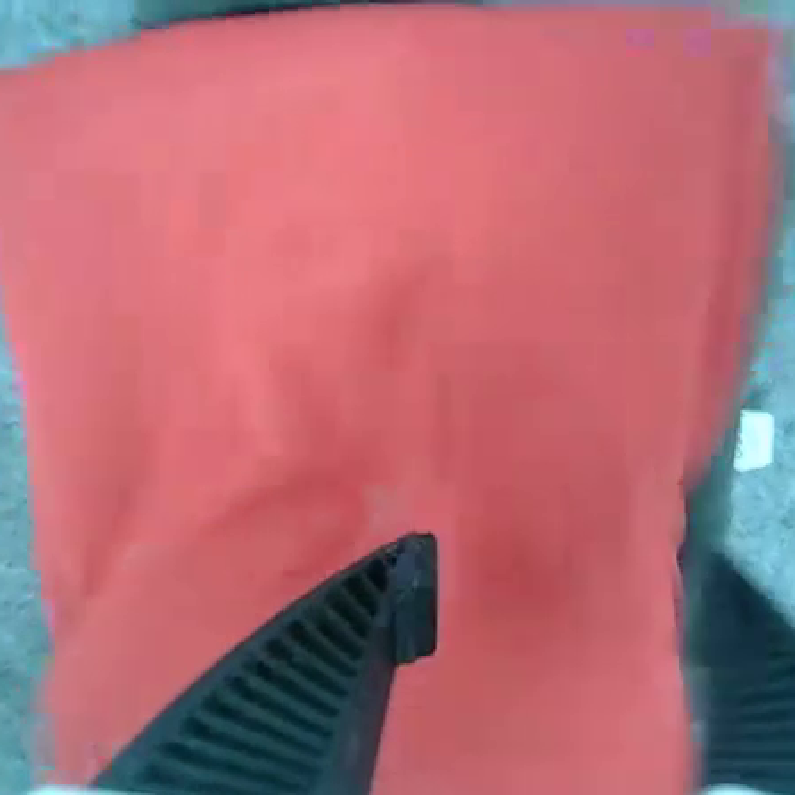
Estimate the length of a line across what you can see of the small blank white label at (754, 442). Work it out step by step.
True size ~ 1.7 cm
Edges: (754, 410), (754, 469)
Apparent size = 469 - 410 = 59 px
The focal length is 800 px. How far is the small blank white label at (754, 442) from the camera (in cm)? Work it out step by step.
Distance = focal length * true size / apparent size = 800 * 1.7 / 59 = 23.1 cm
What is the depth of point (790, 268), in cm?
22.8
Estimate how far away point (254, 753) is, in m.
0.085
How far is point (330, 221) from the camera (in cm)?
17.4
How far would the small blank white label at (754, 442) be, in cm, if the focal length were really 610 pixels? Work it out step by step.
Distance = focal length * true size / apparent size = 610 * 1.7 / 59 = 17.6 cm
